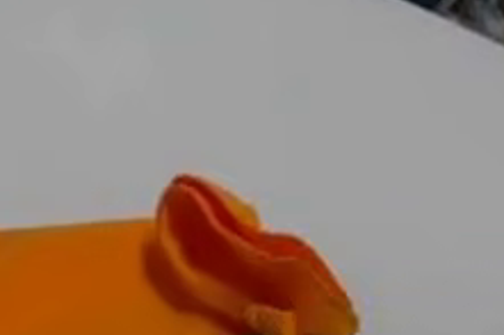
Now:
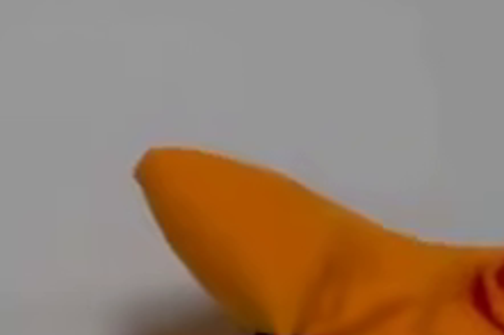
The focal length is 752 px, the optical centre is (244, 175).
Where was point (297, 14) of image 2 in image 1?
[139, 11]
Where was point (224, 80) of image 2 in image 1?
[12, 45]
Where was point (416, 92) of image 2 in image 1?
[233, 117]
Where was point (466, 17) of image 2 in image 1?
[335, 67]
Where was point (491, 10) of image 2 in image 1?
[368, 69]
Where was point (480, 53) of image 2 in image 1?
[332, 104]
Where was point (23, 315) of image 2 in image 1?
out of view
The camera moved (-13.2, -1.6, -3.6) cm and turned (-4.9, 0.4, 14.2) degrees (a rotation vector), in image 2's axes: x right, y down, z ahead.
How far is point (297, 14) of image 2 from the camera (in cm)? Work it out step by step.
Match in image 1: (139, 11)
Lens distortion: small
Corrected for the turn = (139, 11) rotated by (4.9, -0.4, -14.2) degrees = (86, -25)
Parallax in x = 86 − 297 = -211 px
Pixels from centre = 86 − 244 = -158 px
Depth = (focal length × move right − pixels from centre × move ahead) ÷ parallax = (752 × (-13.2) − (-158) × (-3.6)) ÷ (-211) = (-9926.4 − 568.8) ÷ (-211) = -10495.2 ÷ (-211) = 49.7 cm
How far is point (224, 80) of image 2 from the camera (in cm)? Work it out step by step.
Match in image 1: (12, 45)
Lens distortion: small
Corrected for the turn = (12, 45) rotated by (4.9, -0.4, -14.2) degrees = (-31, 41)
Parallax in x = -31 − 224 = -255 px
Pixels from centre = -31 − 244 = -275 px
Depth = (focal length × move right − pixels from centre × move ahead) ÷ parallax = (752 × (-13.2) − (-275) × (-3.6)) ÷ (-255) = (-9926.4 − 990) ÷ (-255) = -10916.4 ÷ (-255) = 42.8 cm
